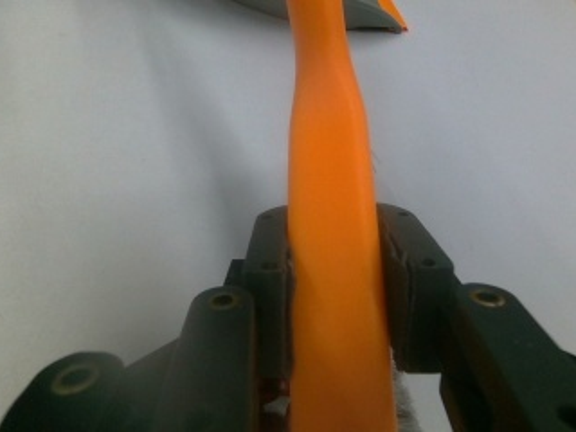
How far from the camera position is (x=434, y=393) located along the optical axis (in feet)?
0.43

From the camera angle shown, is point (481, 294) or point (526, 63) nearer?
point (481, 294)

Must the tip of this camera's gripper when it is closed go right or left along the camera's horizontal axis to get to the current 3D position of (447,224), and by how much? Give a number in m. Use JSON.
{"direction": "right", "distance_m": 0.060}

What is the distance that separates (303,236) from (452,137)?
152 mm

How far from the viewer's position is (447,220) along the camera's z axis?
0.575ft

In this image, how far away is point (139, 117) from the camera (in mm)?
182

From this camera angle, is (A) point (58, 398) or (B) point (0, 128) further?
(B) point (0, 128)

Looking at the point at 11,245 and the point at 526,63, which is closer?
the point at 11,245

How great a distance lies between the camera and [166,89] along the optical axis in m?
0.19

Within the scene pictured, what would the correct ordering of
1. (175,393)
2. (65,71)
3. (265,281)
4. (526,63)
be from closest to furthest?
(175,393) < (265,281) < (65,71) < (526,63)

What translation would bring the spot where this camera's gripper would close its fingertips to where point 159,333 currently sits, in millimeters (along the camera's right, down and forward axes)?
(-56, 32, 23)

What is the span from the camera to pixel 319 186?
8.6 cm

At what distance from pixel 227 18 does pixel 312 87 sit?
16.9 cm

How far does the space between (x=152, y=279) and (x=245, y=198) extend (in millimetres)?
50

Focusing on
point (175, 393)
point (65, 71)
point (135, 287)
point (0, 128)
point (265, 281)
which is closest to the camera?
point (175, 393)

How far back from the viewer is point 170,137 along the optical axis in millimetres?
178

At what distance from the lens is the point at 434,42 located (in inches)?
9.65

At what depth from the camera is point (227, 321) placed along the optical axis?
0.07m

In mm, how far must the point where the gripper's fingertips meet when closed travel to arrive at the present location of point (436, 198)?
91

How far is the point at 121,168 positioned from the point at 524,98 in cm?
22.6

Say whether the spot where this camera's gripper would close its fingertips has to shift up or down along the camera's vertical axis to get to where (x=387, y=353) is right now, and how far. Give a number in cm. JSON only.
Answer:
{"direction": "down", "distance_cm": 1.9}

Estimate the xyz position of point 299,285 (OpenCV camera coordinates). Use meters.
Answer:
(0.003, 0.015, 0.083)

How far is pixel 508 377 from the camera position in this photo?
0.05 meters

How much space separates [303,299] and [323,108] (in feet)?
0.14

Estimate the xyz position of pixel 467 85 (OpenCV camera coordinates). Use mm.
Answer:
(106, -77, 227)

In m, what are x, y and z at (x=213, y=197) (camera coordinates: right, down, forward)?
(-0.031, -0.008, 0.166)

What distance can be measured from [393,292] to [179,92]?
0.16 metres
